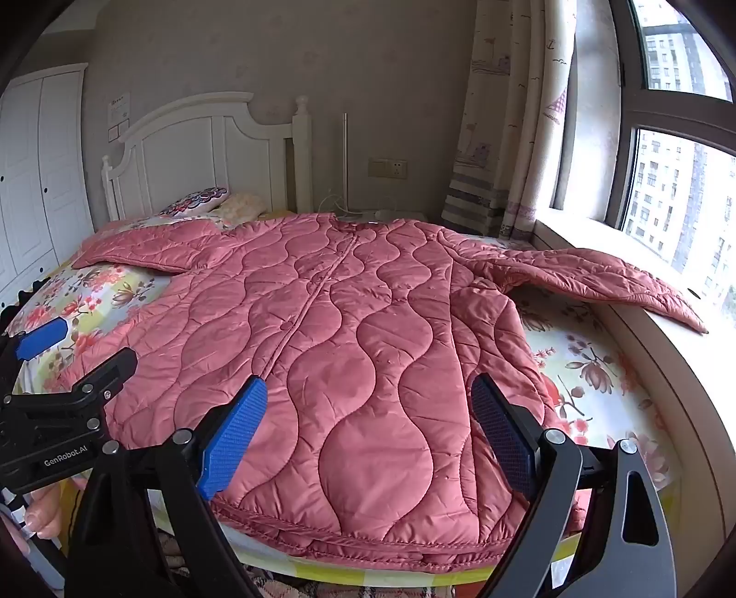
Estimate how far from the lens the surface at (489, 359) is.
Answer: I'd say 22.1cm.
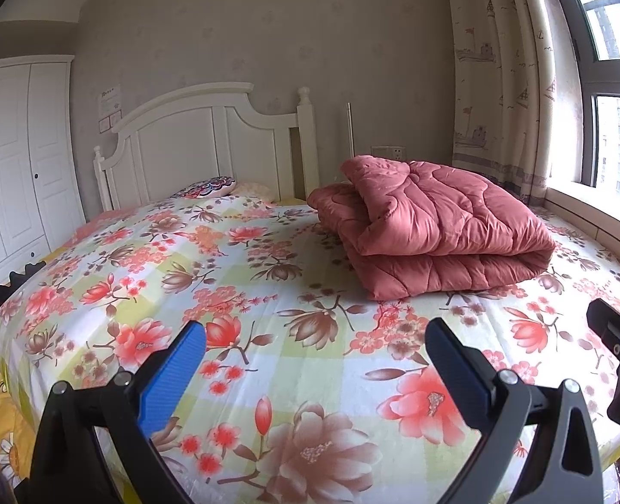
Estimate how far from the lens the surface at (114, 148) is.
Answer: I'd say 133.3cm.
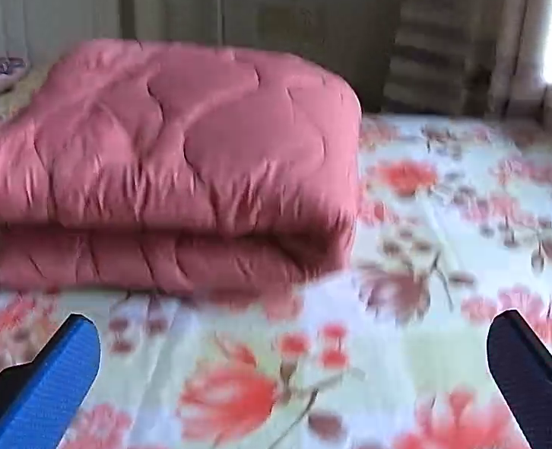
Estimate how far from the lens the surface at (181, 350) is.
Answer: I'd say 27.1cm.
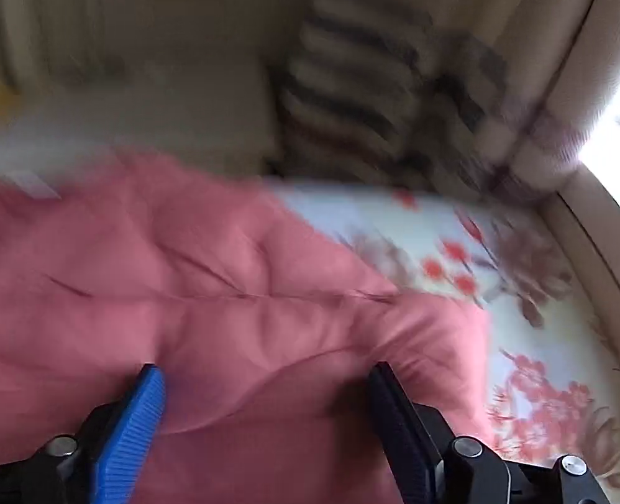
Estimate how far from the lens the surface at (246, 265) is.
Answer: I'd say 15.3cm.
